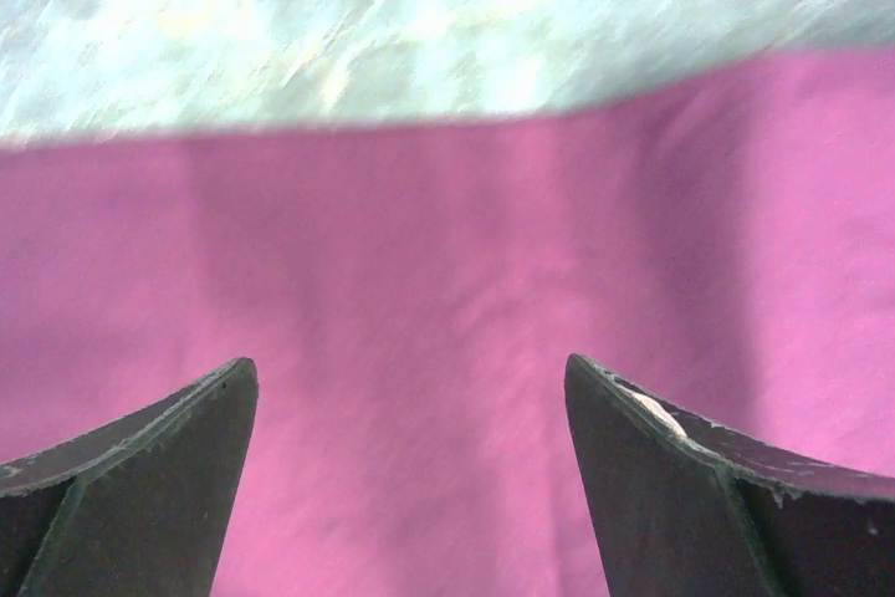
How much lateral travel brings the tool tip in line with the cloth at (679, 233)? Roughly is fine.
right: 13 cm
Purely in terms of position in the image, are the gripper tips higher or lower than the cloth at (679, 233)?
lower
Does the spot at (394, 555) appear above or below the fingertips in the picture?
below
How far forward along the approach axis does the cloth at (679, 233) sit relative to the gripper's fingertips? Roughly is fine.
11 cm
